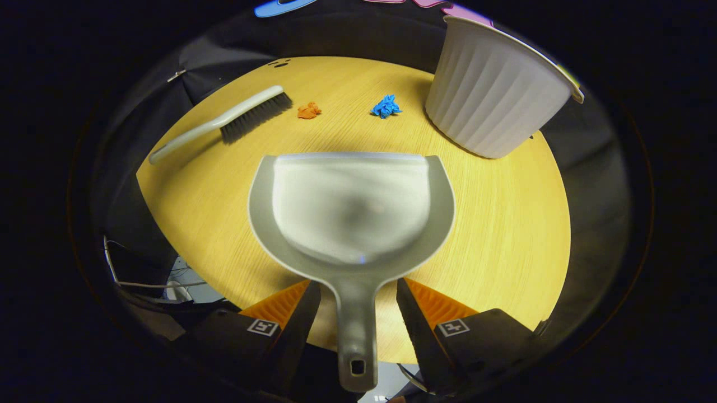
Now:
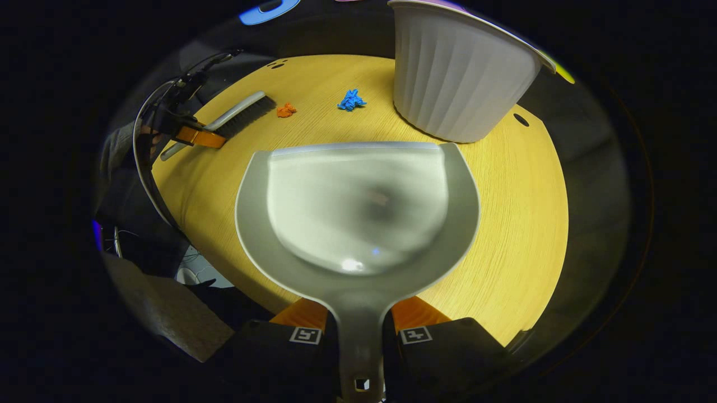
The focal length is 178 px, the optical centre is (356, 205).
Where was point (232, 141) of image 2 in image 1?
[242, 142]
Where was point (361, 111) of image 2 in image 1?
[395, 119]
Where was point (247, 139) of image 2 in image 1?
[262, 141]
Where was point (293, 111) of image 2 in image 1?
[318, 112]
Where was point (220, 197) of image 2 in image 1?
[232, 213]
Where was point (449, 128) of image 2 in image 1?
[487, 145]
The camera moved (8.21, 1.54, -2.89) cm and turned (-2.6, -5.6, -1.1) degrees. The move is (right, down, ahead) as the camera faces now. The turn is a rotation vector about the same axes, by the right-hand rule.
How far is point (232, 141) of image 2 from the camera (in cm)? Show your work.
In image 1: (242, 142)
Lens distortion: too large to triangulate
Depth ≈ 26.6 cm
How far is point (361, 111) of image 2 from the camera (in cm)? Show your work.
In image 1: (395, 119)
Lens distortion: too large to triangulate
Depth ≈ 26.7 cm
